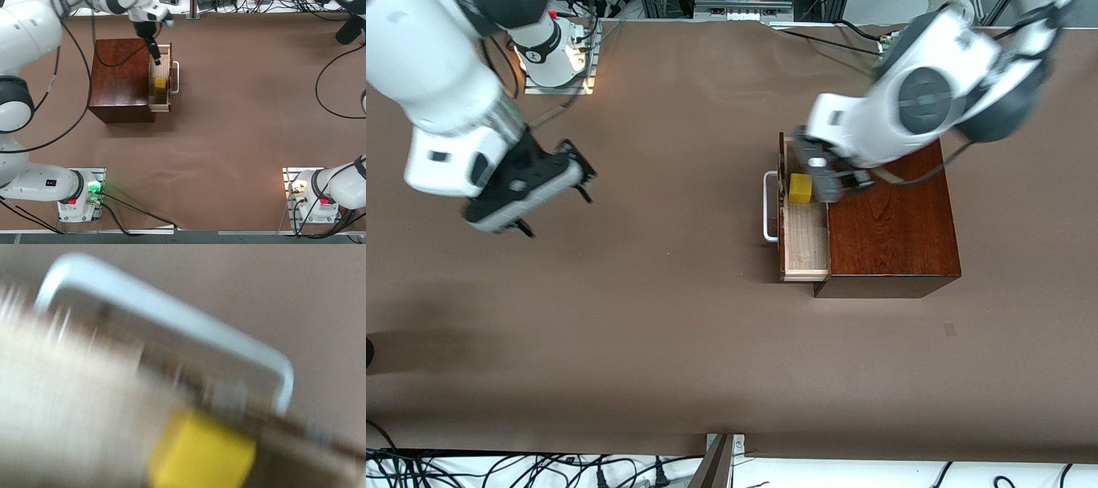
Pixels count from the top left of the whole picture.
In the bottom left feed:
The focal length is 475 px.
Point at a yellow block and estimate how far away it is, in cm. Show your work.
Position in the image: (202, 465)
Edges: (155, 446), (240, 487)
Apparent span = sqrt((240 - 155)^2 + (487 - 446)^2) = 94 px
Physical span: about 6.1 cm
Distance from the camera = focal length * physical span / apparent span = 475 * 6.1 / 94 = 30.8 cm
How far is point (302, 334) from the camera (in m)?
0.484
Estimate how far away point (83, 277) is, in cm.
28.0
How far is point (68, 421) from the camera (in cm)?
28.5
